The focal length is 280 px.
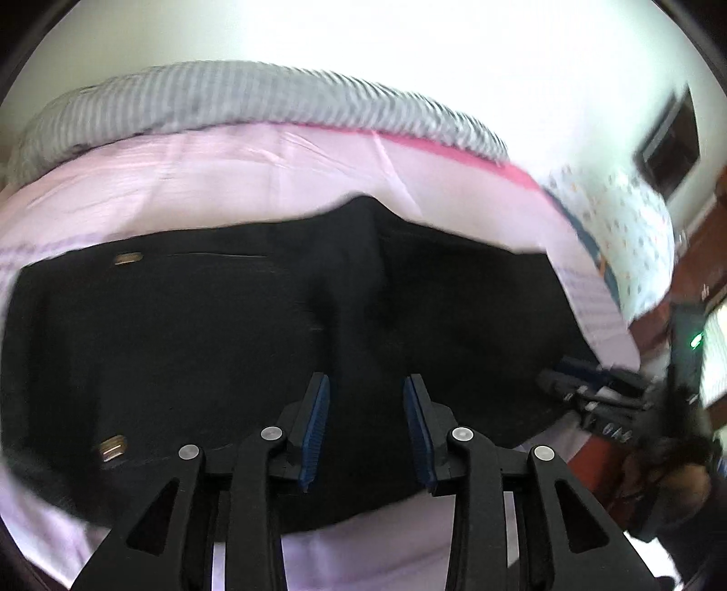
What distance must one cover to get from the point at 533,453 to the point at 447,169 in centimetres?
44.8

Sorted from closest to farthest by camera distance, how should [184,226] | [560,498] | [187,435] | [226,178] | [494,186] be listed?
[560,498] < [187,435] < [184,226] < [226,178] < [494,186]

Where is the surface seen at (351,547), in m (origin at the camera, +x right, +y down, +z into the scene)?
(-0.006, 0.132, 0.112)

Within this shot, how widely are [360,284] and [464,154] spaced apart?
1.500ft

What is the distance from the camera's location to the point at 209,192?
22.8 centimetres

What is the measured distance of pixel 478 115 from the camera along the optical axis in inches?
21.86

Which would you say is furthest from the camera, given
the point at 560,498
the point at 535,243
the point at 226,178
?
the point at 535,243

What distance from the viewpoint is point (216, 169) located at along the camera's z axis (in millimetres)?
252

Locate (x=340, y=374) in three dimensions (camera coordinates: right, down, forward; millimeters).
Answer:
(-14, 42, 169)

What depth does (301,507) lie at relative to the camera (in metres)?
0.118

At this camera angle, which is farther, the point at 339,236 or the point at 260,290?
the point at 339,236

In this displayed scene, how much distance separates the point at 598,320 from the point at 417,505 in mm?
395

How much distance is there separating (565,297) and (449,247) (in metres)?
0.192

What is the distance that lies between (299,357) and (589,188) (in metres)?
1.108

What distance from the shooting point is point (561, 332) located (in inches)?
10.28

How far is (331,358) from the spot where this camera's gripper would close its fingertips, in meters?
0.048

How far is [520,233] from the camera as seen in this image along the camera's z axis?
36.7cm

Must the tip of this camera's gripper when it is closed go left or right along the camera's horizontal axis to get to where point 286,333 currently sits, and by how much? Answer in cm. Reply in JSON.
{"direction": "left", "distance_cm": 4.8}

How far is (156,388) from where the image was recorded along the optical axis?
0.415ft

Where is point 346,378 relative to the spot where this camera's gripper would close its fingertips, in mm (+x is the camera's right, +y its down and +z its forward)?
(-10, 9, 39)

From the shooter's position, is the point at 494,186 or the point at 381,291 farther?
the point at 494,186

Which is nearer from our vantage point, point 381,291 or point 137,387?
point 137,387

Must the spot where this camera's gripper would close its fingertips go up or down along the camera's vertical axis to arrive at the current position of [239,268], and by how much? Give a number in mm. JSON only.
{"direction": "up", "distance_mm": 63}

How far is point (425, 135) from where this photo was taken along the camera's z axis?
45.7 centimetres

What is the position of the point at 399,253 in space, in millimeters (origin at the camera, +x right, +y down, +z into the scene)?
(32, -48, 245)

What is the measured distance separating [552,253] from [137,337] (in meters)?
0.520

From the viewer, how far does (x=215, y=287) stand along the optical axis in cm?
17.4
